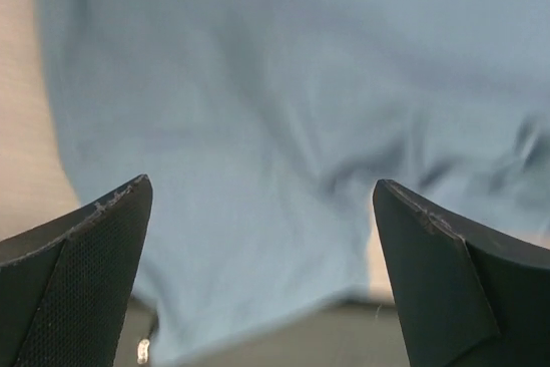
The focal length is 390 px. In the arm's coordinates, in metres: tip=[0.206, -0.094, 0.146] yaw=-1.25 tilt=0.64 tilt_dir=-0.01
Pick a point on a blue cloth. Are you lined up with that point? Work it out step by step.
Blue cloth: at (304, 47)
Spot straight below the gripper: (222, 115)
Offset right in the picture: about 0.058 m
Offset up in the picture: about 0.046 m
Picture right, in the arm's axes = (cos(yaw), sin(yaw)) = (cos(-1.25), sin(-1.25)) = (0.315, -0.949)
Picture up, in the arm's axes = (-sin(yaw), cos(yaw)) = (0.949, 0.315)
Move = offset right * picture right + offset up * picture up = 0.058 * (0.315, -0.949) + 0.046 * (0.949, 0.315) = (0.062, -0.041) m
Target = tip + move = (0.206, -0.094) + (0.062, -0.041) = (0.268, -0.135) m
Length of the move = sqrt(0.062^2 + (-0.041)^2) = 0.074 m
Lined up (within 0.02 m)? 0.074 >= 0.02, so no
